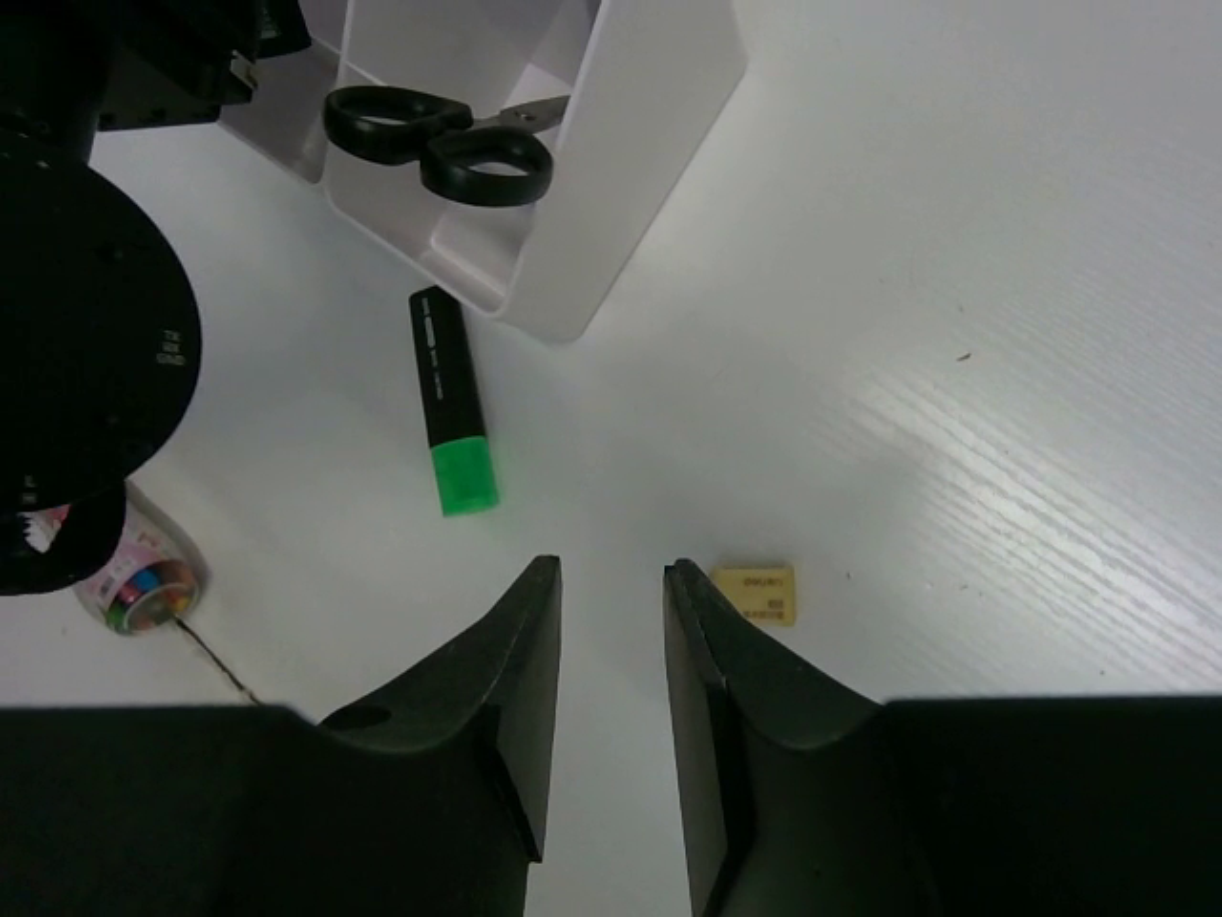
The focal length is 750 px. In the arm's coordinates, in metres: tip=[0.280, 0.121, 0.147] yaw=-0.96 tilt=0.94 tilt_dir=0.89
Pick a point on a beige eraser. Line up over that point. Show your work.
Beige eraser: at (760, 593)
Spot straight below the gripper: (755, 534)
Offset right in the image ~ 0.004 m
Offset up in the image ~ -0.022 m
Image right, in the arm's axes = (cos(yaw), sin(yaw)) = (cos(-0.96), sin(-0.96)) = (0.574, -0.819)
Image up, in the arm's axes = (-sin(yaw), cos(yaw)) = (0.819, 0.574)
Move = offset right * image right + offset up * image up = 0.004 * (0.574, -0.819) + (-0.022) * (0.819, 0.574) = (-0.016, -0.016) m
New position = tip + move = (0.280, 0.121) + (-0.016, -0.016) = (0.264, 0.105) m
Length of the move = sqrt((-0.016)**2 + (-0.016)**2) = 0.023 m
Lined up before moving (within 0.02 m)? 0.023 >= 0.02, so no
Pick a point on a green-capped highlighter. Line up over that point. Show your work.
Green-capped highlighter: at (464, 472)
Spot straight below the gripper: (755, 534)
Offset right in the image ~ -0.124 m
Offset up in the image ~ 0.026 m
Image right, in the arm's axes = (cos(yaw), sin(yaw)) = (cos(-0.96), sin(-0.96)) = (0.574, -0.819)
Image up, in the arm's axes = (-sin(yaw), cos(yaw)) = (0.819, 0.574)
Move = offset right * image right + offset up * image up = -0.124 * (0.574, -0.819) + 0.026 * (0.819, 0.574) = (-0.050, 0.116) m
New position = tip + move = (0.280, 0.121) + (-0.050, 0.116) = (0.230, 0.237) m
Length of the move = sqrt((-0.050)**2 + 0.116**2) = 0.126 m
Lined up before moving (within 0.02 m)? 0.126 >= 0.02, so no
